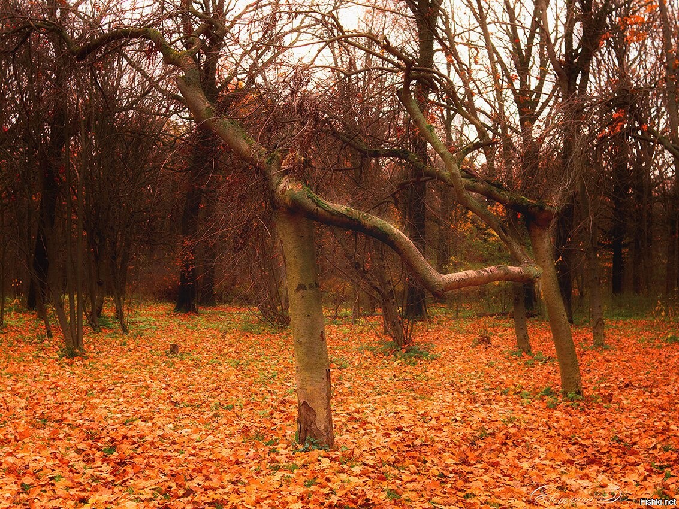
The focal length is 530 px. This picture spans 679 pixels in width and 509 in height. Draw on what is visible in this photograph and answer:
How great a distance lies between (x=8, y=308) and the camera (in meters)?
16.0

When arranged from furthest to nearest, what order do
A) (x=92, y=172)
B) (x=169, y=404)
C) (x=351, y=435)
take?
(x=92, y=172) → (x=169, y=404) → (x=351, y=435)

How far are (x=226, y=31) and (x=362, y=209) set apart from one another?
170 inches

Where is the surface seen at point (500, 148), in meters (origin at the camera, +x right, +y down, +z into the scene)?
(2.56, -1.69, 8.39)

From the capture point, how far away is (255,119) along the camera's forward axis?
5536 mm

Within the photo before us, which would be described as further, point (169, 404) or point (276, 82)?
point (169, 404)

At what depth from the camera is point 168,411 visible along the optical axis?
695 cm

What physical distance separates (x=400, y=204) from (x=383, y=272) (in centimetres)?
240

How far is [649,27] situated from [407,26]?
242 inches

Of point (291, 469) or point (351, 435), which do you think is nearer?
point (291, 469)

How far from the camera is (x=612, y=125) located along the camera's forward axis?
24.8 ft

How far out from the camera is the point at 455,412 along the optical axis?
730 centimetres

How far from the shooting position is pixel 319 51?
536 centimetres

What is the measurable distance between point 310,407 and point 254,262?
173 centimetres

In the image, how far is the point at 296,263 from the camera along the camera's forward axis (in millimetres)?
5278

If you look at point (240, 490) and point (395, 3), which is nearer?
point (240, 490)

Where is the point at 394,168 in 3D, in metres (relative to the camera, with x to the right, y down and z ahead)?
(0.94, -1.48, 9.09)

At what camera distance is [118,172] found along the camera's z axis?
1375 centimetres

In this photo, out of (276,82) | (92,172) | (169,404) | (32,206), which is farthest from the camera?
(92,172)

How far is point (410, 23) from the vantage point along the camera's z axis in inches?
581

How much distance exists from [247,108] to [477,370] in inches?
275

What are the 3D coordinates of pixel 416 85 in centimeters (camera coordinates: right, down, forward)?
(116, -257, 802)

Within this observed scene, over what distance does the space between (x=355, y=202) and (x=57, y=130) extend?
20.5ft
